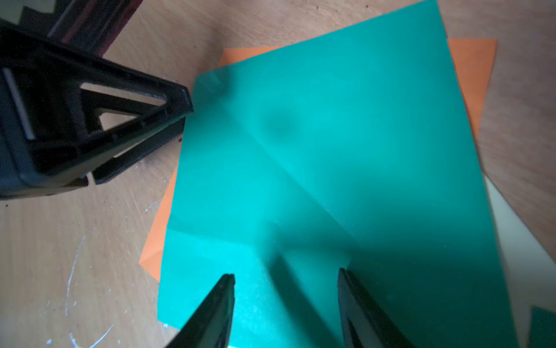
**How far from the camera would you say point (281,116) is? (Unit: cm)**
13.3 cm

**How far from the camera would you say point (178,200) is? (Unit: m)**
0.152 m

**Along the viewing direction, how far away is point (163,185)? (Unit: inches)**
6.5 in

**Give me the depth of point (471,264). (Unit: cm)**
8.1 cm

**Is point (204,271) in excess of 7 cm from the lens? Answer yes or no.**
yes

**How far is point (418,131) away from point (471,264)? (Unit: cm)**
5.9 cm

